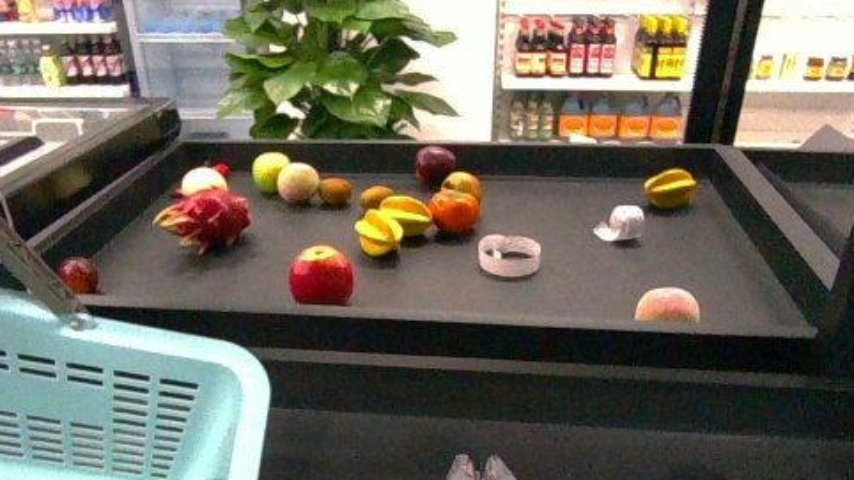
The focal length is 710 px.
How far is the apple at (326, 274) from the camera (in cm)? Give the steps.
Physical size ≈ 8.9 cm
Opposite edges: (289, 274), (353, 274)
Apparent size = 353 - 289 = 64 px
Distance from the camera = focal length * physical size / apparent size = 710 * 8.9 / 64 = 98.7 cm
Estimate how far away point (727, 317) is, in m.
0.96
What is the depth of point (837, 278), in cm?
72.4
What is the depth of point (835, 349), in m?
0.74
